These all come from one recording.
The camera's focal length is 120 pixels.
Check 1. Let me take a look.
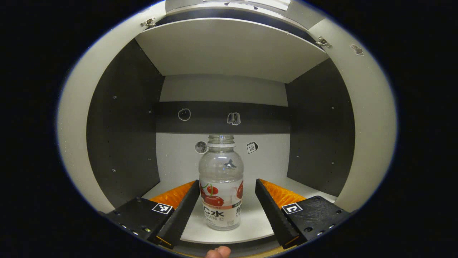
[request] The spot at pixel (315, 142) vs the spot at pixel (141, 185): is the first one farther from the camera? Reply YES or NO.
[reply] YES
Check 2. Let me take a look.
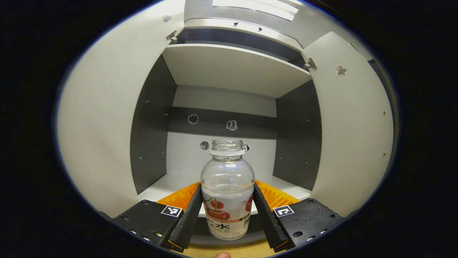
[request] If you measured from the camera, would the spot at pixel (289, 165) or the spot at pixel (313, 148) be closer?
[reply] the spot at pixel (313, 148)
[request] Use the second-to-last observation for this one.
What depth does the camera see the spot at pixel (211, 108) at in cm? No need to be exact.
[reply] 35 cm
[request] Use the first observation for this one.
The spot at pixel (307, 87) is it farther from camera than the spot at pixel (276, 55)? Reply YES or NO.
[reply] YES
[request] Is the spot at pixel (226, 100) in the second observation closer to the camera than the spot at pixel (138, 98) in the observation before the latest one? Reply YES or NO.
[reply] NO
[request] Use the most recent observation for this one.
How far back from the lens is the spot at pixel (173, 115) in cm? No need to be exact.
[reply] 42 cm
